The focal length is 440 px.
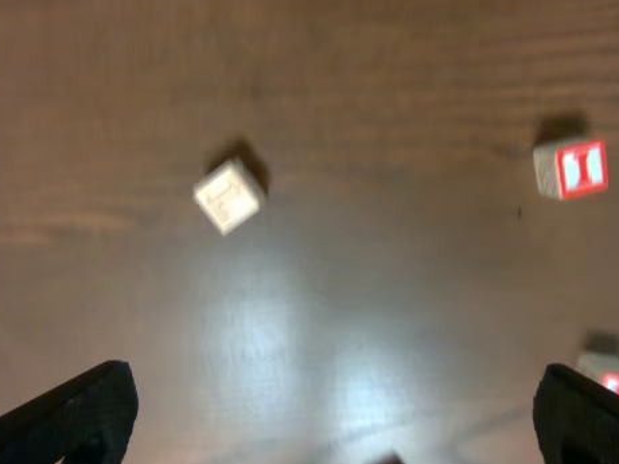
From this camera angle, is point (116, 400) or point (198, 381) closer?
point (116, 400)

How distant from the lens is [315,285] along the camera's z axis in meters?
0.31

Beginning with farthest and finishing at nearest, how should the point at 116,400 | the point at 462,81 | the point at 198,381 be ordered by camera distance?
the point at 198,381, the point at 462,81, the point at 116,400

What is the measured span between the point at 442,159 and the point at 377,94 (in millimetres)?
59

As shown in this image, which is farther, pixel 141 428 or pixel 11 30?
pixel 141 428

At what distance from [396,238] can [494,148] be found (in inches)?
3.43

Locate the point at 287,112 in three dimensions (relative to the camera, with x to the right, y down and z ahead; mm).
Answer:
(-14, -76, 280)

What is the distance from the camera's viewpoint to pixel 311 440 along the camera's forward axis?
33.5cm

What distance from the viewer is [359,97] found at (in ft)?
0.91

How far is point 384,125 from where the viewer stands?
0.917 feet

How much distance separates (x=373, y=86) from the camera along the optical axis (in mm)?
274

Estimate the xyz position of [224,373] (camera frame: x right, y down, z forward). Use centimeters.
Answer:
(-6.2, 10.3, 32.3)

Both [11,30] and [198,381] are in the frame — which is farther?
[198,381]

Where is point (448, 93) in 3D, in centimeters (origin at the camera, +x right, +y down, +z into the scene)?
(8.9, -8.8, 27.4)

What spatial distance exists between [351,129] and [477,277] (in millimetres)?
135

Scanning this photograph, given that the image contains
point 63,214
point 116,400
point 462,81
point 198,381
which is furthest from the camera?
point 198,381

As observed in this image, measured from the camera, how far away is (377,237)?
296 millimetres

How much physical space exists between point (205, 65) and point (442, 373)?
26.8 centimetres

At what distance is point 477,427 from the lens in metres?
0.33

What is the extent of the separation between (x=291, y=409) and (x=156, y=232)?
0.16m

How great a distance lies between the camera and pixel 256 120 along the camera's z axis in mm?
281

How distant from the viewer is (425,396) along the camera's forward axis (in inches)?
12.72

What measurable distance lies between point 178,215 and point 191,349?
0.321ft
